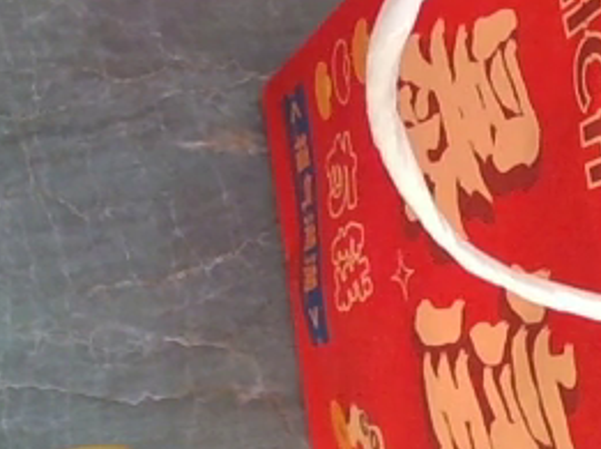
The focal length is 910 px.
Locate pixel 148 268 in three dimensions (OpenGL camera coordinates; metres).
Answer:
(-0.057, -0.016, -0.361)

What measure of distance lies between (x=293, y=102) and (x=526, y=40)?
0.155 meters

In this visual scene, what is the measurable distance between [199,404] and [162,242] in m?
0.063

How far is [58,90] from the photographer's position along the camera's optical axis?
1.202ft

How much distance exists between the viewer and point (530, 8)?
208 millimetres

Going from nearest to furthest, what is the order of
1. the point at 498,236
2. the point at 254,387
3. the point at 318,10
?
the point at 498,236
the point at 254,387
the point at 318,10

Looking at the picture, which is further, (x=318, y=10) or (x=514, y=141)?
(x=318, y=10)

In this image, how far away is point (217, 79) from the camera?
0.389 meters

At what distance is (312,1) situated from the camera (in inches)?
16.27

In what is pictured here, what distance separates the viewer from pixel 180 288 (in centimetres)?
36.3

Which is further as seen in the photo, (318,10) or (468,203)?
(318,10)

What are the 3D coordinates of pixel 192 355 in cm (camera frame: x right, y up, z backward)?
(-4.0, -4.9, -35.8)

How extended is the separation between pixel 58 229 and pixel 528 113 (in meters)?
0.204

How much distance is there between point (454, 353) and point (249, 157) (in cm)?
16.1

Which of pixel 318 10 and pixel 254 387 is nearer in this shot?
pixel 254 387

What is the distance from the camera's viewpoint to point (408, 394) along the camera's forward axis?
0.279m

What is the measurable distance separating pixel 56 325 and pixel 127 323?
0.025 meters

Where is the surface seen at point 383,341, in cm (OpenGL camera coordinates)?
(2.7, -3.7, -29.2)

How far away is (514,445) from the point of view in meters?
0.229

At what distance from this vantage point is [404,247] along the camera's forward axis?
0.275m

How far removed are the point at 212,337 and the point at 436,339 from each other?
12.5 centimetres

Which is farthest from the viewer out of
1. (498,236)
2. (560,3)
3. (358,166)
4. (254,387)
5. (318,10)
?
(318,10)

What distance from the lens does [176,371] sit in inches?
13.98
